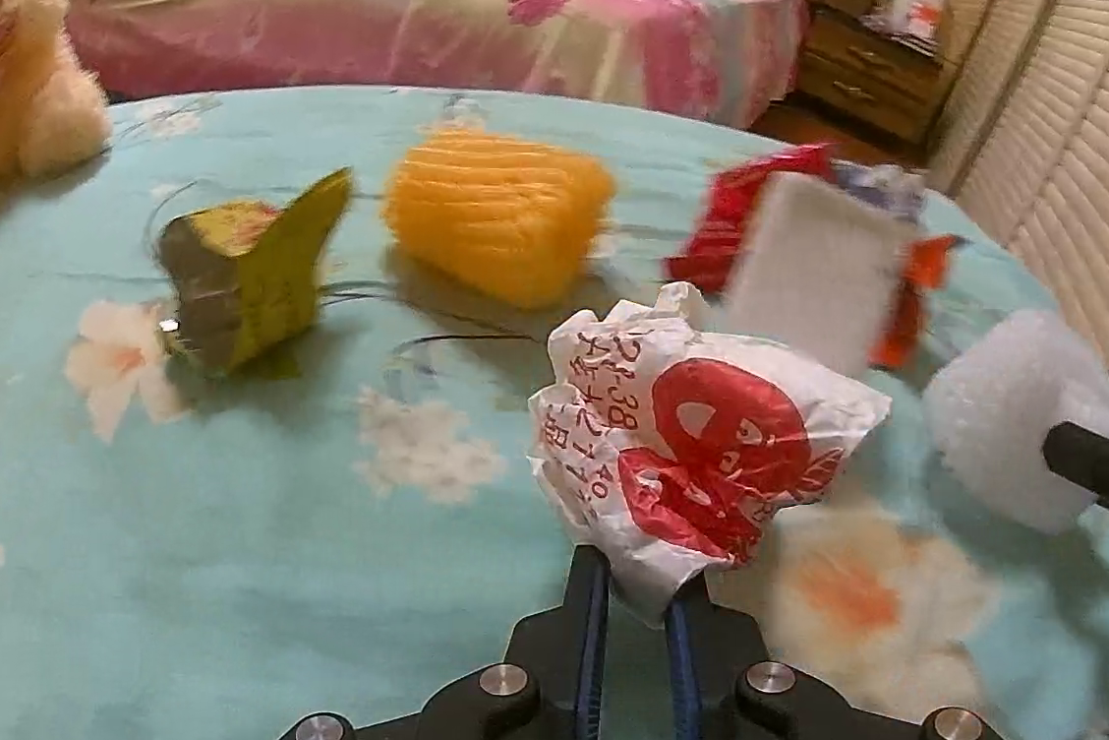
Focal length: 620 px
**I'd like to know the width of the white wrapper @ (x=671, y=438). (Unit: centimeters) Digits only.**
5.2

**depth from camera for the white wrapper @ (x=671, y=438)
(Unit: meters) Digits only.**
0.110

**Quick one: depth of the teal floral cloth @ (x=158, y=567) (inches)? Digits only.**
4.6

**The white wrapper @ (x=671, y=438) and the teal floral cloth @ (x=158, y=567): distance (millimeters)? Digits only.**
133

